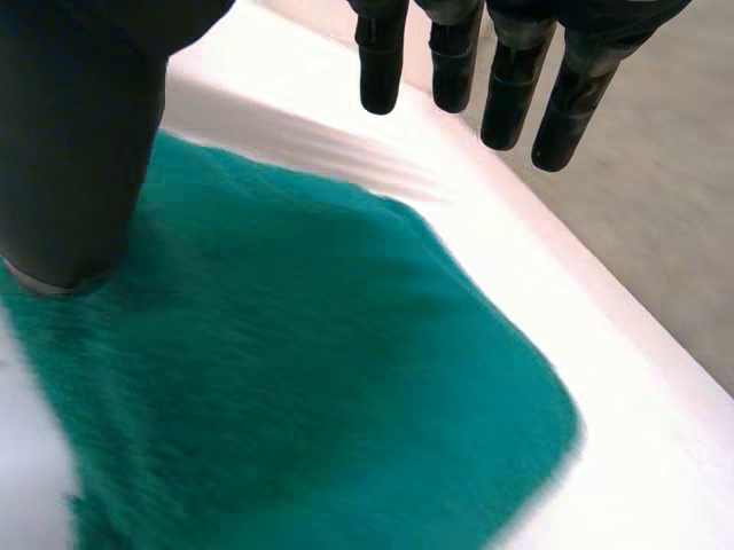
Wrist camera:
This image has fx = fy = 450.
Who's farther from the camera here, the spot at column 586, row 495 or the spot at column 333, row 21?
spot at column 333, row 21
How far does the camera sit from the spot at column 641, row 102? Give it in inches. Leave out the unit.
25.4
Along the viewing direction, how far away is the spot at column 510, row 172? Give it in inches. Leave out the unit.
29.2
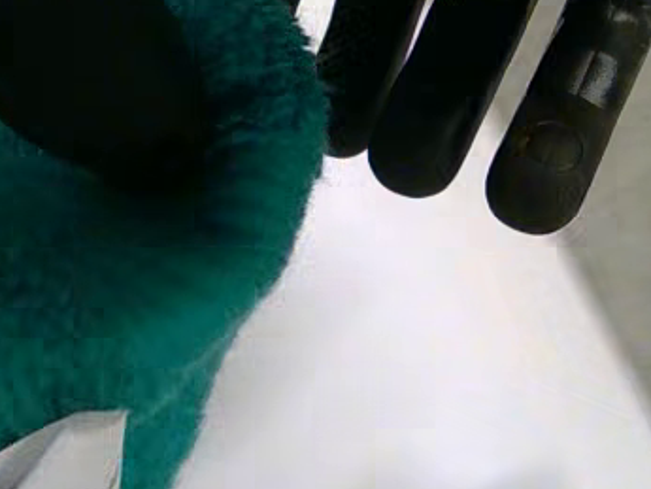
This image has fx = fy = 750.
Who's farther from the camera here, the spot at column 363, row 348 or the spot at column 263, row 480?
spot at column 363, row 348
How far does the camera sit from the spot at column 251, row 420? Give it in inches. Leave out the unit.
11.7
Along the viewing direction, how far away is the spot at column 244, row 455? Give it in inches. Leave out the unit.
11.4
